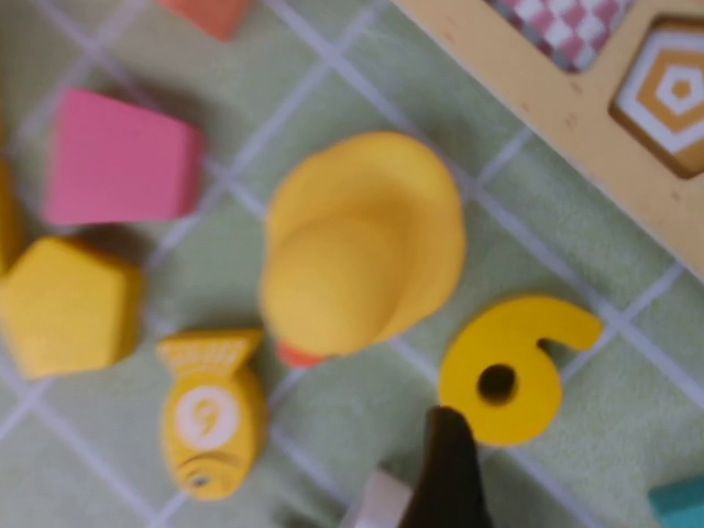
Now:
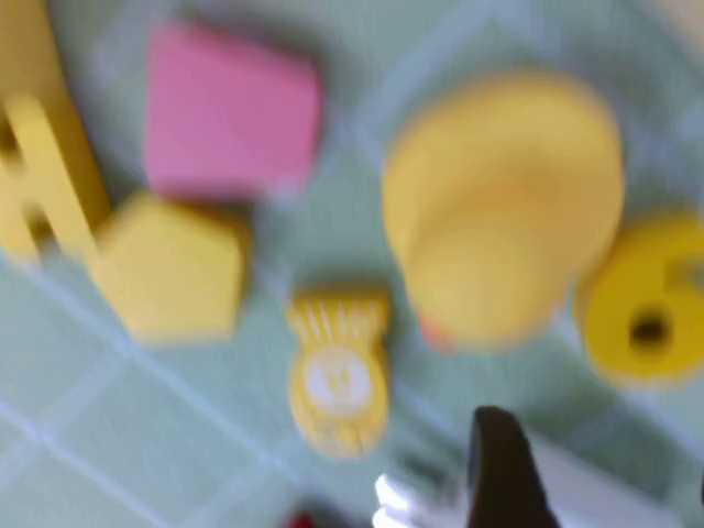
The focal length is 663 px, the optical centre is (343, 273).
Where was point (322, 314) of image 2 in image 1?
[196, 346]
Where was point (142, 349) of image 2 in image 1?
[34, 391]
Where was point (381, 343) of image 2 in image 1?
[254, 383]
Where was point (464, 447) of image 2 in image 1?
[340, 501]
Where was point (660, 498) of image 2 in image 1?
out of view
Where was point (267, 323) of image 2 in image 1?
[152, 365]
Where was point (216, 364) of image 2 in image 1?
[101, 408]
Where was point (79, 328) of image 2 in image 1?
out of view
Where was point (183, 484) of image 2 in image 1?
out of view
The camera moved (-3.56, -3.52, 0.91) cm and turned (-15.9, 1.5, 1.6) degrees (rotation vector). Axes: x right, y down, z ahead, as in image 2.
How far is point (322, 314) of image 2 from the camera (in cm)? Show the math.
Same point in image 1: (196, 346)
Lens distortion: small
Corrected for the turn = (196, 346) rotated by (15.9, -1.5, -1.6) degrees = (176, 165)
Shift in y = 165 - 314 = -149 px
Pixels from centre = 165 - 273 = -108 px
Depth = (focal length * move down - pixels from centre * move ahead) / shift = (663 * (-3.52) - (-108) * 0.91) / (-149) = (-2333.76 - (-98.28)) / (-149) = -2235.48 / (-149) = 15.0 cm
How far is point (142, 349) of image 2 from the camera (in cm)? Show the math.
Same point in image 1: (34, 391)
Lens distortion: small
Corrected for the turn = (34, 391) rotated by (15.9, -1.5, -1.6) degrees = (17, 215)
Shift in y = 215 - 349 = -134 px
Pixels from centre = 215 - 273 = -58 px
Depth = (focal length * move down - pixels from centre * move ahead) / shift = (663 * (-3.52) - (-58) * 0.91) / (-134) = (-2333.76 - (-52.78)) / (-134) = -2280.98 / (-134) = 17.0 cm
